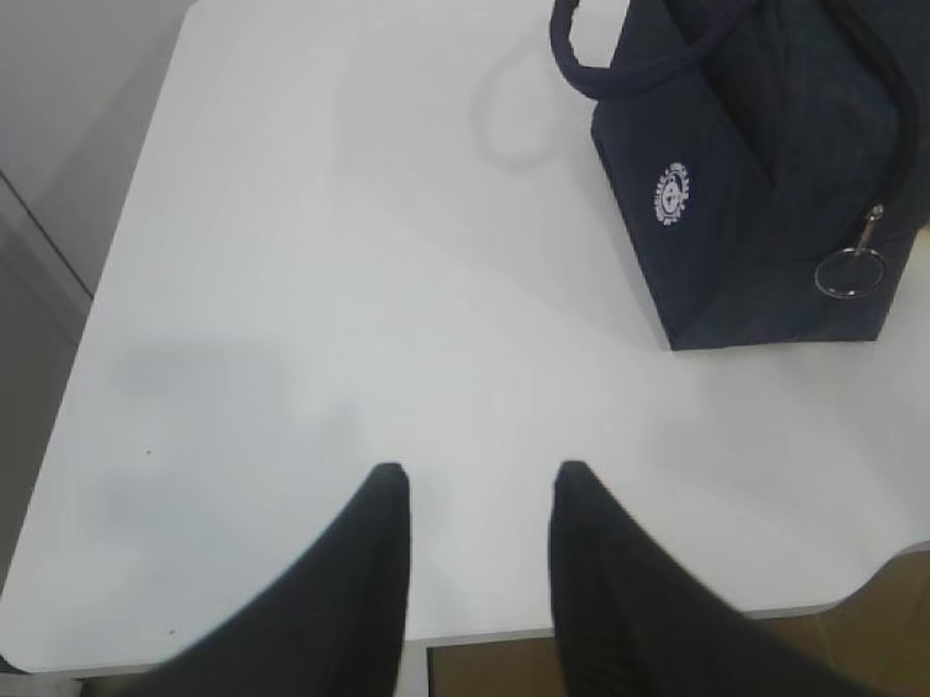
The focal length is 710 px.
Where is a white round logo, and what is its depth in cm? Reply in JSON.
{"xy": [673, 189], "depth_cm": 39.2}
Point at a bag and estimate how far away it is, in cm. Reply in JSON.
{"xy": [760, 124], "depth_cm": 31.8}
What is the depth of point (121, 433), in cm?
40.4
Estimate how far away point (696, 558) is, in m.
0.344
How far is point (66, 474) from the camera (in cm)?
39.0
